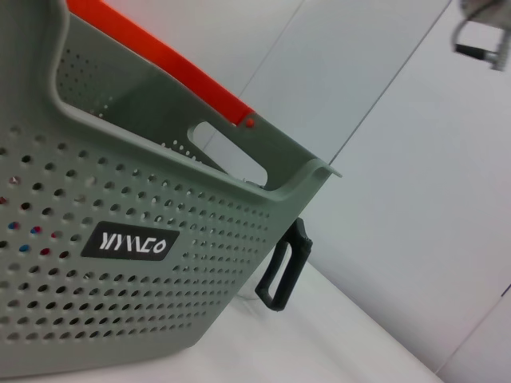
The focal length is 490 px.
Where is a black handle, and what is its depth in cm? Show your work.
Pixel: (295, 237)
Opposite edges: (266, 305), (304, 226)
Size in the image = √((304 - 266)² + (305 - 226)²) = 88 px
Actual size ≈ 10.0 cm
Depth = focal length · actual size / size in the image = 490 · 10.0 / 88 = 55.7 cm
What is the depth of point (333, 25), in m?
0.701
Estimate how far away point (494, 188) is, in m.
0.839
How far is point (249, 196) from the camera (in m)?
0.306
